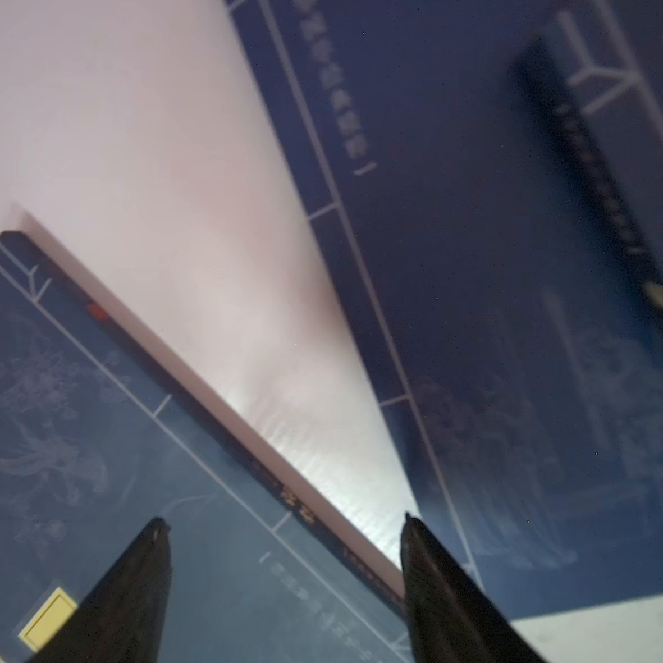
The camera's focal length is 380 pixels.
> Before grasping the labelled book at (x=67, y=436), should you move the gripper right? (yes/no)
No.
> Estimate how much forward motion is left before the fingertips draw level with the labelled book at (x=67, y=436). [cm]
3.7
